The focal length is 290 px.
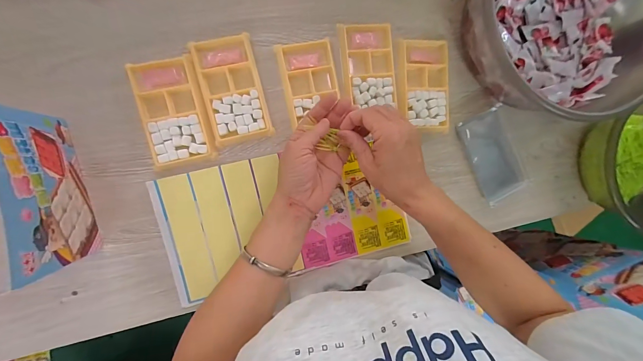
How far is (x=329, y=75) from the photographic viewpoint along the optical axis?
0.41 meters

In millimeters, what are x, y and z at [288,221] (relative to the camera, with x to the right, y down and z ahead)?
(-37, 45, 322)

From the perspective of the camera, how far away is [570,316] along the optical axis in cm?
28.4

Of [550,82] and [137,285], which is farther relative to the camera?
[550,82]

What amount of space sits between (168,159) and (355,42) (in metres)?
0.31

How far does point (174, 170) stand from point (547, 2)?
0.60 m

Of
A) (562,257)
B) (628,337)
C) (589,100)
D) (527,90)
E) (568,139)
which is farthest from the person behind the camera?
(562,257)

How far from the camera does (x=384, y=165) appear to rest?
0.31 m

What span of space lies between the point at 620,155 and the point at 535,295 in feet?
1.28

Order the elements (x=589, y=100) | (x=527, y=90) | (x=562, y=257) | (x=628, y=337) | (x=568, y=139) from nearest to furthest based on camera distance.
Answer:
1. (x=628, y=337)
2. (x=527, y=90)
3. (x=589, y=100)
4. (x=568, y=139)
5. (x=562, y=257)

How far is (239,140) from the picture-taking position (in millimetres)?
392

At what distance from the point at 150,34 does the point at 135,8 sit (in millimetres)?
35

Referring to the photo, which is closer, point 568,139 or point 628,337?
point 628,337

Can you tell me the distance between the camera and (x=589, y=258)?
56.7 cm

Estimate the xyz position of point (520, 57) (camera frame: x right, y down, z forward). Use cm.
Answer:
(30.0, -18.6, 43.7)

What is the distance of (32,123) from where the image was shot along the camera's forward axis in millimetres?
303

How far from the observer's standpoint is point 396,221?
1.433 feet

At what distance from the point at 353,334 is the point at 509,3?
0.52 meters

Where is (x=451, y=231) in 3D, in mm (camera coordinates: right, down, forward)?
(140, 55, 315)

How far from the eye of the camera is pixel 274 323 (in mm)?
237

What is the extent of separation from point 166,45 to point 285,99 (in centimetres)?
16.9

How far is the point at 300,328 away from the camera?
22.3cm

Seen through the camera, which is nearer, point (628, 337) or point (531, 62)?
point (628, 337)
